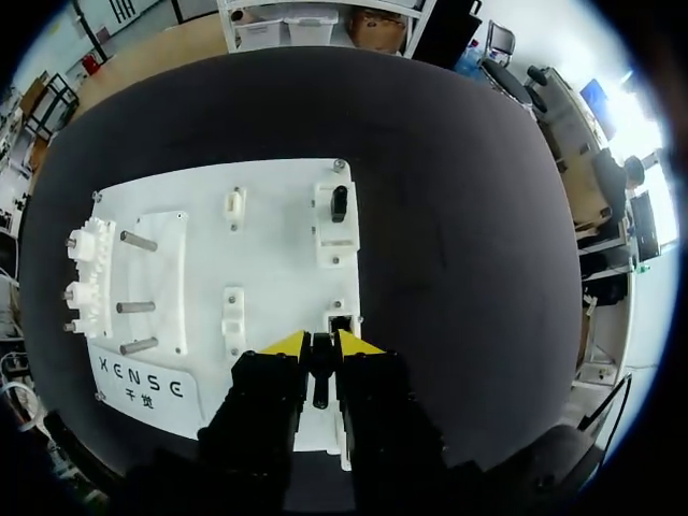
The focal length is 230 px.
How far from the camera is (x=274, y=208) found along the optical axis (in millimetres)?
172

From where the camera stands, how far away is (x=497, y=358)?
0.178 meters

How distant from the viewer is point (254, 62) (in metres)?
0.212

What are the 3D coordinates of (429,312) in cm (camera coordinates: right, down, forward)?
(8.4, 5.3, 17.9)

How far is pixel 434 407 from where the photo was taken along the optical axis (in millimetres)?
163

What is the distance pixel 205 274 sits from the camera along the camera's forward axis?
157 mm

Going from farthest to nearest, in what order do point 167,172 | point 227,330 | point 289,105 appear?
point 289,105, point 167,172, point 227,330

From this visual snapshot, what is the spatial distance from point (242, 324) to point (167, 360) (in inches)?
3.34

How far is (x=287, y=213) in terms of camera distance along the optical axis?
0.173 meters

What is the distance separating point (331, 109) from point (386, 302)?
19.8 centimetres

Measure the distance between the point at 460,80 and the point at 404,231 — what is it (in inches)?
12.54

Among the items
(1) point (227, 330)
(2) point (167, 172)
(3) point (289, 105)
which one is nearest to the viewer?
(1) point (227, 330)

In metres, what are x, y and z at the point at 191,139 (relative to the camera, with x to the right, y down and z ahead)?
(-0.146, -0.117, 0.184)

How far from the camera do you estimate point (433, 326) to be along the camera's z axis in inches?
6.97

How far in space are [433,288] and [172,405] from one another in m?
0.259

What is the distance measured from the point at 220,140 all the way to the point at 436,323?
26.6cm

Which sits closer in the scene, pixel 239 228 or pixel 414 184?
pixel 239 228

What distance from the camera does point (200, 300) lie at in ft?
0.503

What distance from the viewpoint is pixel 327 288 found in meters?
0.166

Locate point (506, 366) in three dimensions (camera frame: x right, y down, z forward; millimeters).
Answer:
(201, 132, 178)

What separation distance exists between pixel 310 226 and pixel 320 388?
0.381 feet

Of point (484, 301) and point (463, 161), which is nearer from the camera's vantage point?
point (484, 301)

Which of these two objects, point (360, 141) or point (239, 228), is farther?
point (360, 141)
